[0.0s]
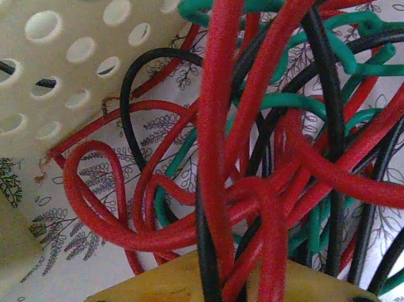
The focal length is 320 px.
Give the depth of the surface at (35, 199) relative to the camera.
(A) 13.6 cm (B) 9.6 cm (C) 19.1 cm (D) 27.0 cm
(A) 13.6 cm
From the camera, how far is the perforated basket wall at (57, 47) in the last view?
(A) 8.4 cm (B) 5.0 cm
(A) 8.4 cm
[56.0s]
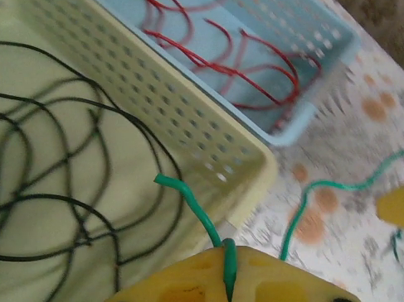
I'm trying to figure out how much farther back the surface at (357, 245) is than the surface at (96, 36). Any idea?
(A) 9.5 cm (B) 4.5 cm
(B) 4.5 cm
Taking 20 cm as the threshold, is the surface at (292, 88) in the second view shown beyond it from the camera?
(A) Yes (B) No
(A) Yes
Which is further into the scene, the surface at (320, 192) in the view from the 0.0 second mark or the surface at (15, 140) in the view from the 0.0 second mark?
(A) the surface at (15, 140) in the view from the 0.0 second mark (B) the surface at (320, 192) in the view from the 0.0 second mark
(A) the surface at (15, 140) in the view from the 0.0 second mark
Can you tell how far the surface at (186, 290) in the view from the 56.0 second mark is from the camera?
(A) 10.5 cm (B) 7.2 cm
(B) 7.2 cm
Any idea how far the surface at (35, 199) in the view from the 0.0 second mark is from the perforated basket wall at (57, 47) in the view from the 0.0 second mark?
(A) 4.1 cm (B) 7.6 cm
(B) 7.6 cm
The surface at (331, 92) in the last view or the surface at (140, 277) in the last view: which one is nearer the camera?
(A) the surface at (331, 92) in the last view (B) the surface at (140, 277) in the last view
(B) the surface at (140, 277) in the last view
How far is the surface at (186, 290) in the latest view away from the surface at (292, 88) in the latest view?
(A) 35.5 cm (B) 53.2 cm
(A) 35.5 cm
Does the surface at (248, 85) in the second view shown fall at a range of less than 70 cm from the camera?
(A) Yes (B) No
(A) Yes
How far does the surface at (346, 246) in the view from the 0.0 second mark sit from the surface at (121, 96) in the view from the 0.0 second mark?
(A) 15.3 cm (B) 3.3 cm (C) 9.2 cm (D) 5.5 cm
(C) 9.2 cm
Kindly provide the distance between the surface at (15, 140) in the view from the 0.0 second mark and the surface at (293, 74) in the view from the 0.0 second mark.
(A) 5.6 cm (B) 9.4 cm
(B) 9.4 cm
